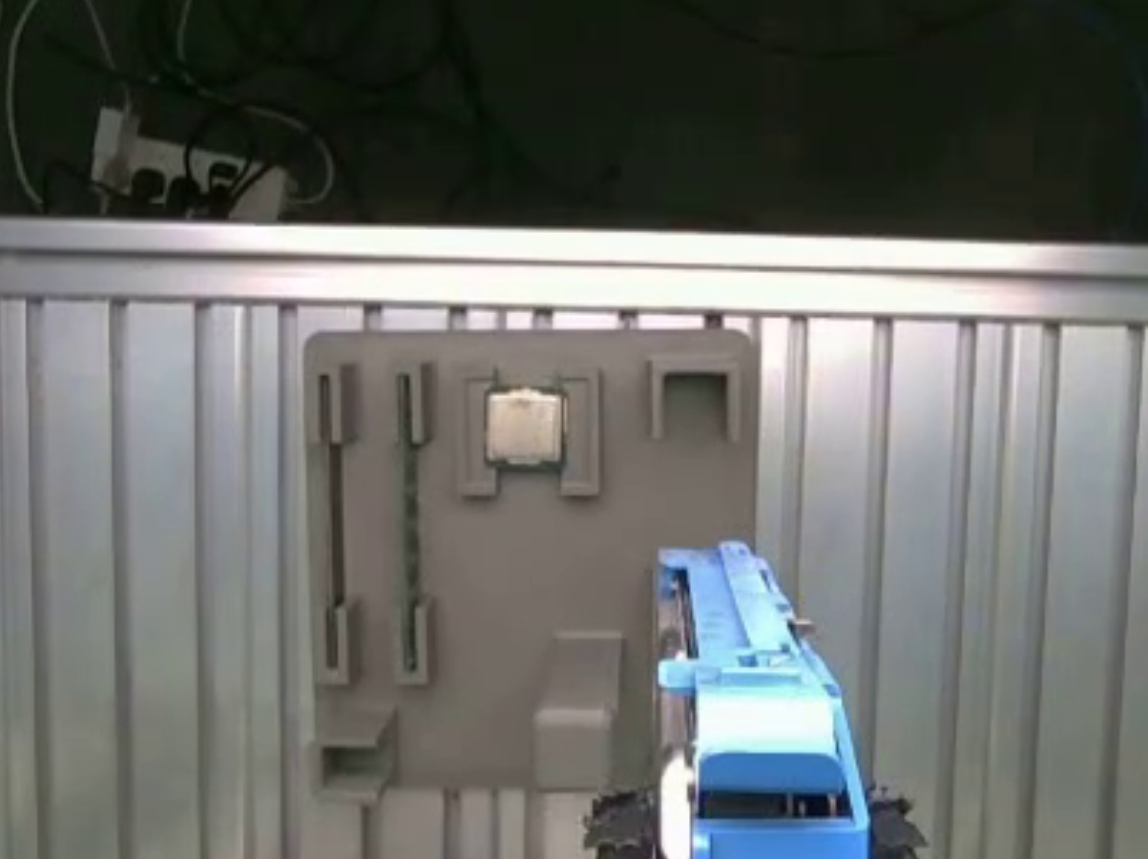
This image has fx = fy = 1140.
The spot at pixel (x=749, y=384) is 0 centimeters above the work surface.
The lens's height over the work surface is 53 centimeters.
